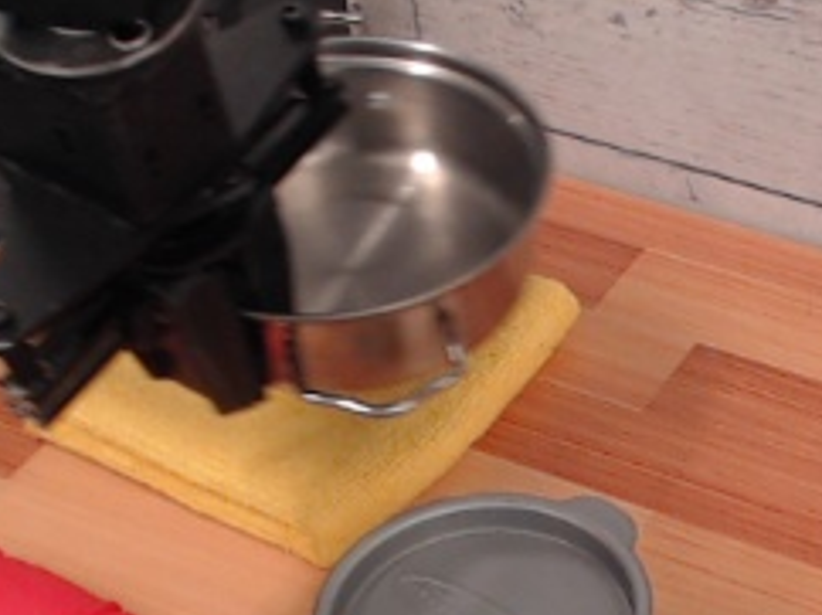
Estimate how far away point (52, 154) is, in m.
0.40
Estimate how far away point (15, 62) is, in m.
0.37
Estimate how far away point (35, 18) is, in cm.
36.9
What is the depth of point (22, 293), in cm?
39.7
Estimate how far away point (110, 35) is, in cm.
37.0
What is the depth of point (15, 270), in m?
0.40
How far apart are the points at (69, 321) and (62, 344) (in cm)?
0.6
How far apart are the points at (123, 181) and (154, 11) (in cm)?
3.7
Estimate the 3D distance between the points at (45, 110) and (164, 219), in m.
0.03
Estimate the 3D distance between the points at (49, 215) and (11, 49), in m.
0.04
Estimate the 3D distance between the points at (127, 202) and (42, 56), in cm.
3.9
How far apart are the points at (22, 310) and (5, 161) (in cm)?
4.0
